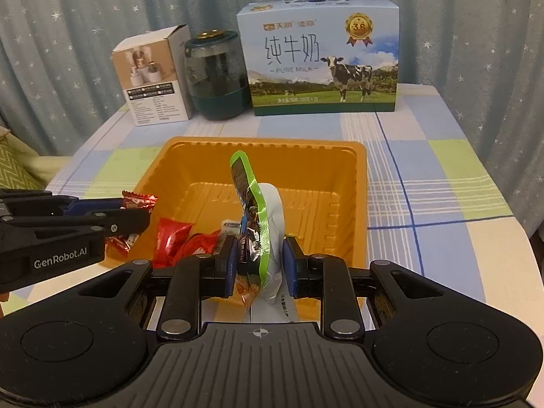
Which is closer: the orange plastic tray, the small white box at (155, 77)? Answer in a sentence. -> Depth-wise, of the orange plastic tray and the small white box at (155, 77), the nearer is the orange plastic tray.
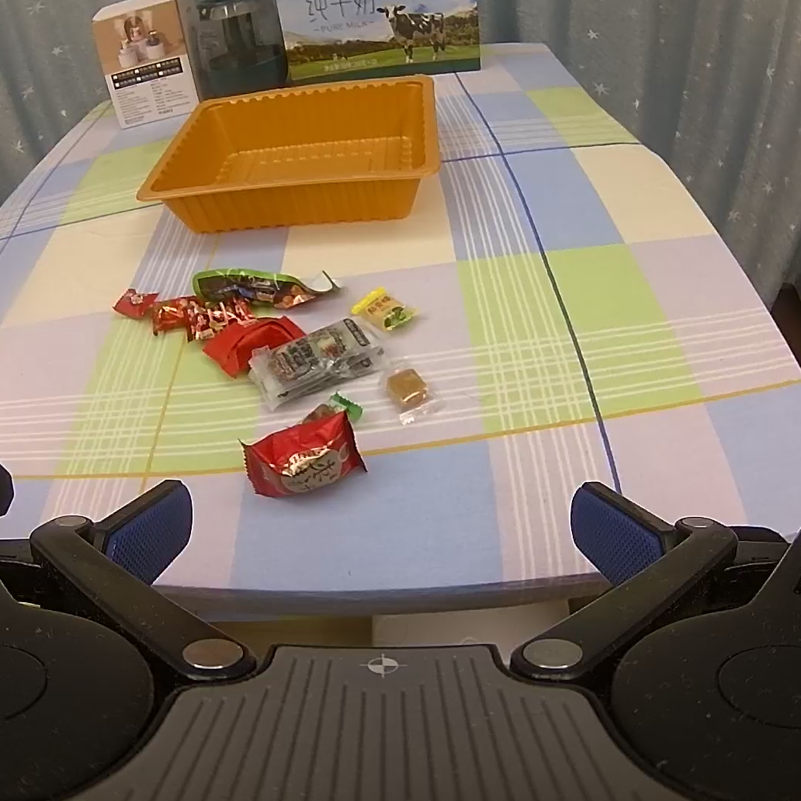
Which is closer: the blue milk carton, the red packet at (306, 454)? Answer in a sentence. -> Depth-wise, of the blue milk carton and the red packet at (306, 454), the nearer is the red packet.
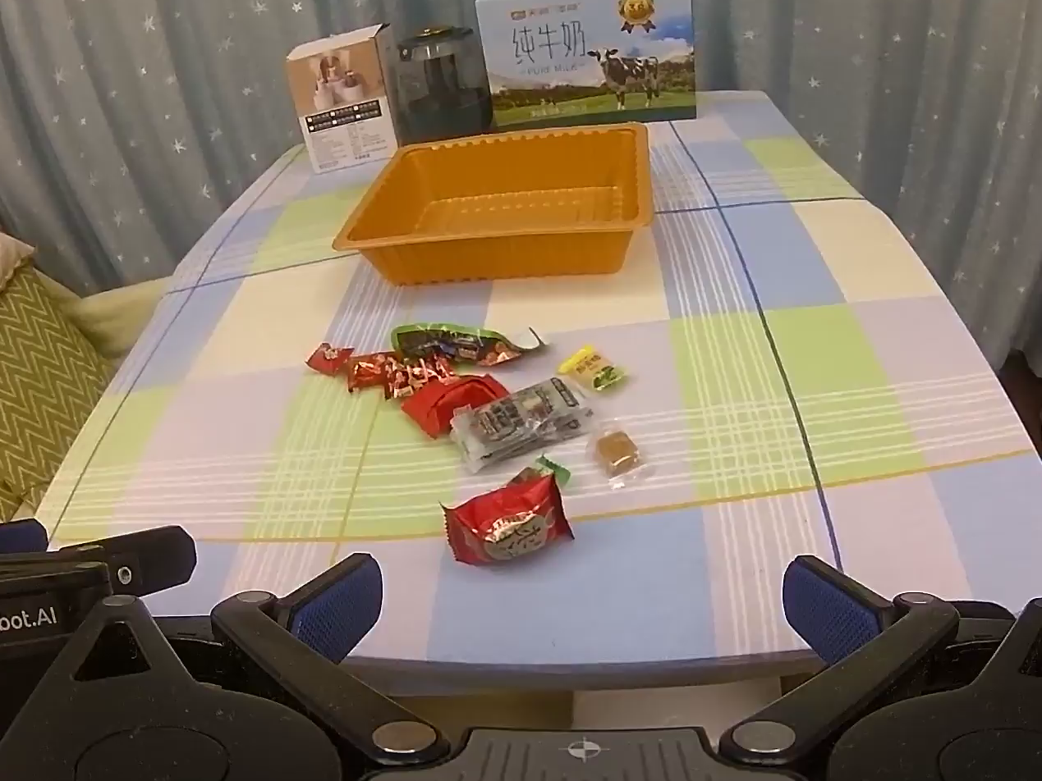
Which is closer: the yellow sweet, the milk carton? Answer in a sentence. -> Depth-wise, of the yellow sweet and the milk carton, the nearer is the yellow sweet.
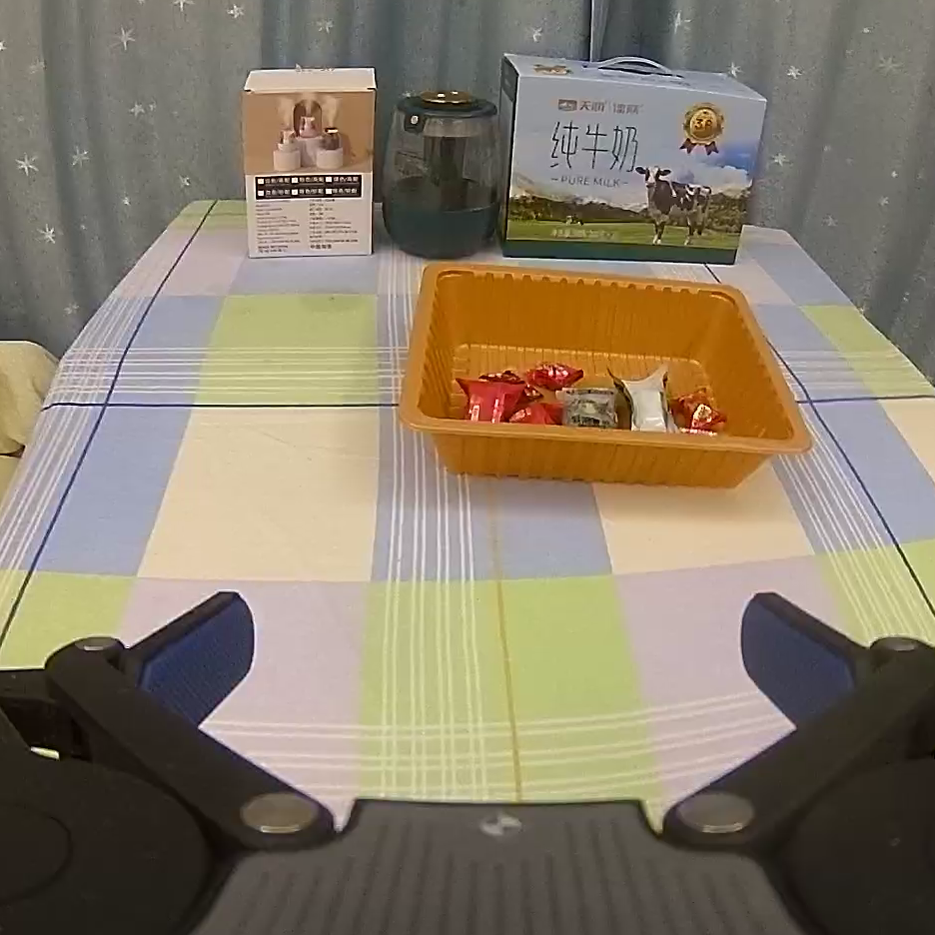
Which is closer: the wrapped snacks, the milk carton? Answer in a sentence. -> Depth-wise, of the wrapped snacks and the milk carton, the nearer is the wrapped snacks.
